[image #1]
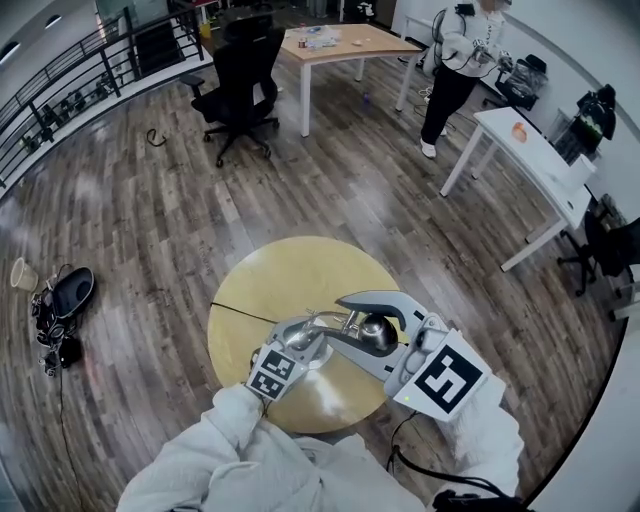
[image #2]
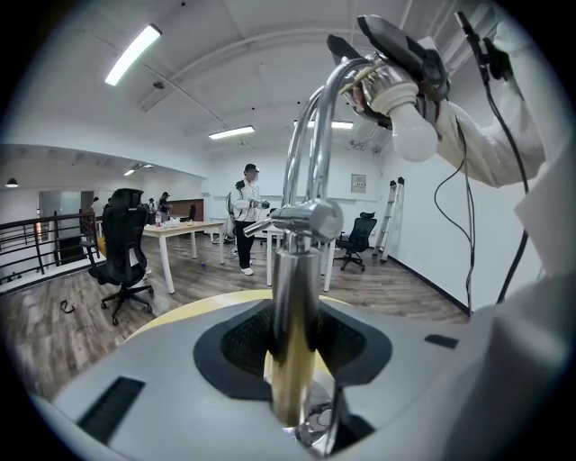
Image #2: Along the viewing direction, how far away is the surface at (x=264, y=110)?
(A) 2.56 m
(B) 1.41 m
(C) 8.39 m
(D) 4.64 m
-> (A) 2.56 m
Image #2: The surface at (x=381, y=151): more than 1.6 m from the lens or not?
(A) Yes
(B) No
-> (A) Yes
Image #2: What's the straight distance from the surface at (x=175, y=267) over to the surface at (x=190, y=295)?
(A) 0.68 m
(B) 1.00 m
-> (B) 1.00 m
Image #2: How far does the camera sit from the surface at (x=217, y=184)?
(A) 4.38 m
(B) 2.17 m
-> (A) 4.38 m
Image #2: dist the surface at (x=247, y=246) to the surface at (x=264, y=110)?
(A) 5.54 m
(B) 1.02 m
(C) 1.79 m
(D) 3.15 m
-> (D) 3.15 m
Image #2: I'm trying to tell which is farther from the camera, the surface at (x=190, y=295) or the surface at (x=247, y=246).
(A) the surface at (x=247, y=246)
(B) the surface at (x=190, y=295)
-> (A) the surface at (x=247, y=246)
